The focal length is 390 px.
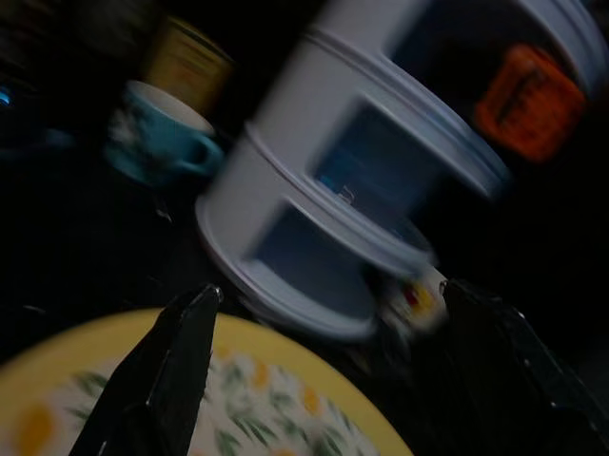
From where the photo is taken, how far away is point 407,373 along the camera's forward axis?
435 mm

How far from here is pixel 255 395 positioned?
20.9 cm

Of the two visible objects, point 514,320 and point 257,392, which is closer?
point 514,320

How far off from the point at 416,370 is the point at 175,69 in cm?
43.0

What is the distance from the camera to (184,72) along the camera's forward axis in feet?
1.342

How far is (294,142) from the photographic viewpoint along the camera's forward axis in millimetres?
313

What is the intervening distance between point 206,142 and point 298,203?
0.425 feet

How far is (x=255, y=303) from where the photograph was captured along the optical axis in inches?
13.48

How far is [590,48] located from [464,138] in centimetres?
10.5

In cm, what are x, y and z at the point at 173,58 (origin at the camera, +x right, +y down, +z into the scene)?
(-13.9, -17.0, 40.3)

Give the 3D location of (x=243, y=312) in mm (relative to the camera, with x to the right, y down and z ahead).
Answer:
(-58, 80, 347)

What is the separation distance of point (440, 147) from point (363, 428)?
0.199 meters

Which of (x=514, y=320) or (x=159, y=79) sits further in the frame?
(x=159, y=79)

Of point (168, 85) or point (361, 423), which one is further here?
point (168, 85)

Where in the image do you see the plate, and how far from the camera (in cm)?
(257, 404), 20.6 cm

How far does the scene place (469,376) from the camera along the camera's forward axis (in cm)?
9.0

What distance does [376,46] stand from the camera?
0.281 metres

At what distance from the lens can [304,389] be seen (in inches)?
8.97
